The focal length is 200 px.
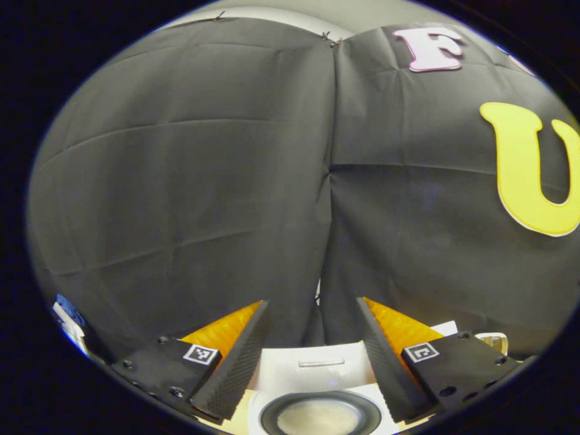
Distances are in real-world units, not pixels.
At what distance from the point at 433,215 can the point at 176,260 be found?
0.743m

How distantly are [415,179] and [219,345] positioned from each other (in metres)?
0.547

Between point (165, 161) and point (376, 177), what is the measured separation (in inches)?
24.00

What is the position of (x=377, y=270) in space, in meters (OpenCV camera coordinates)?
(0.291, 0.206, 0.579)

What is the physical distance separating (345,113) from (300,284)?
732mm

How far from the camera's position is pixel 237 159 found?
0.516 m

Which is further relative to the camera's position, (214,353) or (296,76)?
(296,76)

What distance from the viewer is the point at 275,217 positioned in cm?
60.3

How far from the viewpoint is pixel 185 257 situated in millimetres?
517

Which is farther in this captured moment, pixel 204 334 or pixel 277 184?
pixel 277 184

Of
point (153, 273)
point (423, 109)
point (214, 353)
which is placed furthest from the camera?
point (153, 273)

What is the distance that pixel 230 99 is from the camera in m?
0.448

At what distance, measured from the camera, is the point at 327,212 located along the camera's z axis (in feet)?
2.163

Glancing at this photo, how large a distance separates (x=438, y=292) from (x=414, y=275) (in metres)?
0.104

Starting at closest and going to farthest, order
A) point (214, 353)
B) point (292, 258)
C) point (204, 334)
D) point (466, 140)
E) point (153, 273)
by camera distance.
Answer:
1. point (214, 353)
2. point (204, 334)
3. point (466, 140)
4. point (153, 273)
5. point (292, 258)

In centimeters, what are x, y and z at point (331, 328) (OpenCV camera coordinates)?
(19.5, 65.0, 81.7)

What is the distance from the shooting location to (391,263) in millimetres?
528

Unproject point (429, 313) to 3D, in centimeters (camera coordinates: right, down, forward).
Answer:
(42.7, 34.6, 41.0)

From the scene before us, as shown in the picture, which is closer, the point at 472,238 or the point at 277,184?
the point at 472,238

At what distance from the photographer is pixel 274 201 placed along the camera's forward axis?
0.589m

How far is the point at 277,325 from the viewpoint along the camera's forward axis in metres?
0.692

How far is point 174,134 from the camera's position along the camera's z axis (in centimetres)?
41.2

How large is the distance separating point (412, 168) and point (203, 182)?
574 mm
